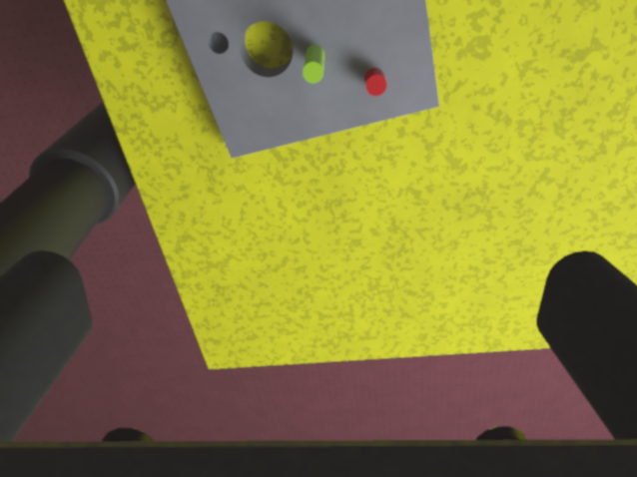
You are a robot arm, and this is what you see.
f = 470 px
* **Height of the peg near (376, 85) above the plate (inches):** 0.8
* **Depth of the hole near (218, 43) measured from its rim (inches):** 0.5
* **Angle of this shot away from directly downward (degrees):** 35
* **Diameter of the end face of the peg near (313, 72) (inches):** 0.6
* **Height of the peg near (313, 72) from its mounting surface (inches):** 2.1
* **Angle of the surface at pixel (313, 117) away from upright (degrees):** 90
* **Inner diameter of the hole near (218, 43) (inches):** 0.7
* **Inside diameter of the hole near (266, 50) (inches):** 1.7
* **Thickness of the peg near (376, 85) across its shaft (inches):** 0.7
